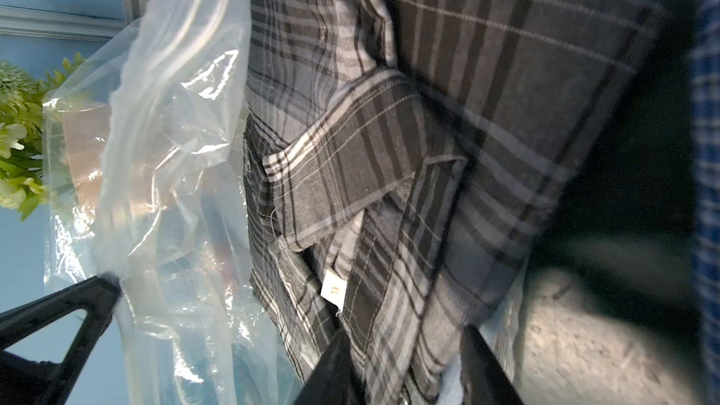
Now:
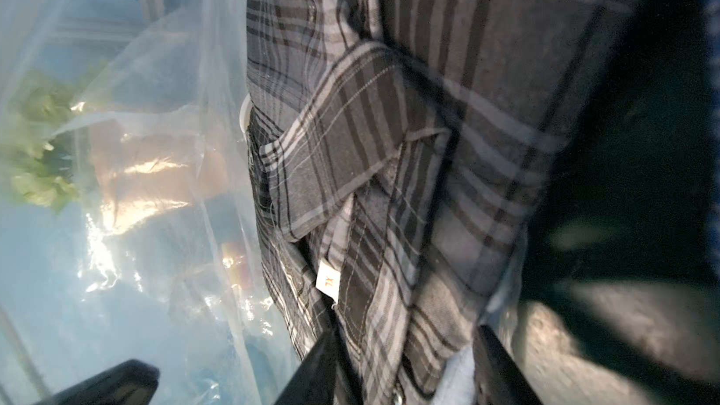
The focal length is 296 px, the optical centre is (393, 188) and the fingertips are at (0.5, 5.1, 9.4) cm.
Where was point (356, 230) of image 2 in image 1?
[366, 242]
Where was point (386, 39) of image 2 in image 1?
[401, 66]
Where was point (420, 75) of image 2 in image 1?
[438, 103]
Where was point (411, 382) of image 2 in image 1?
[416, 387]
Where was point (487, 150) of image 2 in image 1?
[504, 175]
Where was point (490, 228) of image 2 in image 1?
[503, 244]
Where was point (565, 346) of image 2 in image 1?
[561, 349]
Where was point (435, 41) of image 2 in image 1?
[457, 76]
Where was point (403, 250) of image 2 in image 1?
[415, 263]
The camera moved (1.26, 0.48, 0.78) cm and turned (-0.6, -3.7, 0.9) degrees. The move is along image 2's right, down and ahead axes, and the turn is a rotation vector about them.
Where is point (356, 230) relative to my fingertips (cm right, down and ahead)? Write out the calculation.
In image 1: (366, 242)
Lens distortion: small
Without the rotation = (366, 242) rotated by (0.6, 3.7, -0.9) degrees = (386, 239)
Parallax in x = 386 - 356 = 30 px
Pixels from centre = 386 - 393 = -7 px
Depth = (focal length * move right - pixels from centre * move ahead) / parallax = (296 * 1.26 - (-7) * 0.78) / 30 = (372.96 - (-5.46)) / 30 = 378.42 / 30 = 12.6 cm
Right of the camera = (x - centre x) * depth / focal length = (356 - 393) * 12.6 / 296 = -1.6 cm
Down from the camera = (y - centre y) * depth / focal length = (230 - 188) * 12.6 / 296 = 1.8 cm
Offset = (right, down, depth) - fingertips = (-1.6, 1.8, 12.6) - (0.5, 5.1, 9.4) = (-2.1, -3.3, 3.2) cm
If I closed now, would that point be between the fingertips? no
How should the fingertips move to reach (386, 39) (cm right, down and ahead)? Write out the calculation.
In image 1: (401, 66)
Lens distortion: small
Without the rotation = (401, 66) rotated by (0.6, 3.7, -0.9) degrees = (418, 62)
Parallax in x = 418 - 386 = 32 px
Pixels from centre = 418 - 393 = 25 px
Depth = (focal length * move right - pixels from centre * move ahead) / parallax = (296 * 1.26 - 25 * 0.78) / 32 = (372.96 - 19.5) / 32 = 353.46 / 32 = 11.0 cm
Right of the camera: about -0.3 cm
Down from the camera: about -5.2 cm
Offset = (right, down, depth) - fingertips = (-0.3, -5.2, 11.0) - (0.5, 5.1, 9.4) = (-0.8, -10.3, 1.6) cm
If I closed now, would that point be between the fingertips? no
